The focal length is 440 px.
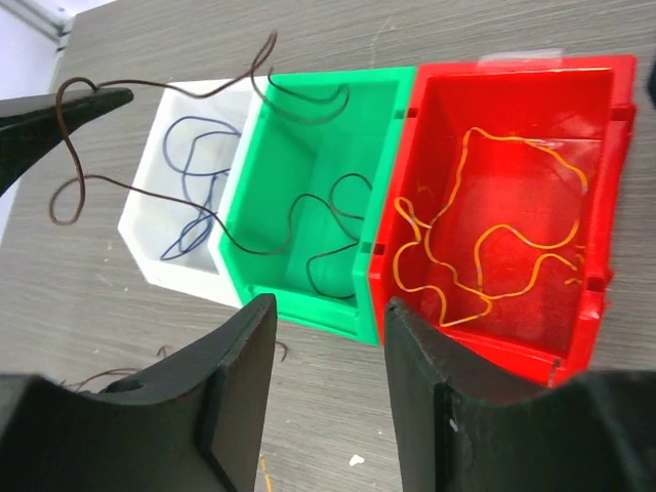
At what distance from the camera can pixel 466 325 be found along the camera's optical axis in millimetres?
300

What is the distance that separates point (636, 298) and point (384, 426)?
18.2 centimetres

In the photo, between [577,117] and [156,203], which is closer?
[577,117]

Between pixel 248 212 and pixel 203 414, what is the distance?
26.9 cm

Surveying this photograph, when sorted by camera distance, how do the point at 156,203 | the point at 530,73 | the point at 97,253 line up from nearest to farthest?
the point at 530,73 → the point at 156,203 → the point at 97,253

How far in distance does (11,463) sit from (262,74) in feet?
1.569

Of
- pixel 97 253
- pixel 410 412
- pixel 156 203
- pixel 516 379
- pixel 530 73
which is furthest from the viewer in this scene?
pixel 97 253

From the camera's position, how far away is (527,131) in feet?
1.002

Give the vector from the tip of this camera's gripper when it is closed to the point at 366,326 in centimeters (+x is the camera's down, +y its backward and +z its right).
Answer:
(3.3, -14.2, 2.6)

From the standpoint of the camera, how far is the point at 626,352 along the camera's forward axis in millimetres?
256

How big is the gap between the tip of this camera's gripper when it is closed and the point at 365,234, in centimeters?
12.7

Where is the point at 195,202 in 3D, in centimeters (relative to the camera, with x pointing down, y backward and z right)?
(-4.3, -43.9, -13.0)

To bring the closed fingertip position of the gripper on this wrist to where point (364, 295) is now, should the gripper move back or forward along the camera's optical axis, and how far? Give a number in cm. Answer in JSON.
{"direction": "forward", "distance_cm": 12.5}

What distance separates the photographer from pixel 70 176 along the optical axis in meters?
0.592

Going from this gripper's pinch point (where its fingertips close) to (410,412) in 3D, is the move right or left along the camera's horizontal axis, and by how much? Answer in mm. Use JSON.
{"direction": "right", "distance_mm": 19}

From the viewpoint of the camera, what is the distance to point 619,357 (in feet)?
0.844

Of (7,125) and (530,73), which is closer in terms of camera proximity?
(7,125)

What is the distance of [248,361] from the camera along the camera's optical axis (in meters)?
0.103

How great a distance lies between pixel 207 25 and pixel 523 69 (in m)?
0.417

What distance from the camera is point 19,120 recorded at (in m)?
0.153

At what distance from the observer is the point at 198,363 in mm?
87

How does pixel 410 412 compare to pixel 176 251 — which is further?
pixel 176 251

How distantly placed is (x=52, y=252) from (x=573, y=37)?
607mm

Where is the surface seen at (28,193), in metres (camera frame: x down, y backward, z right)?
(-0.075, -0.636, -0.428)

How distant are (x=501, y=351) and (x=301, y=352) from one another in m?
0.165

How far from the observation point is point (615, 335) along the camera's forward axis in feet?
0.857

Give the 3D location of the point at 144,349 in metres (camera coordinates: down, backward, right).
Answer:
(0.103, -0.445, -0.184)
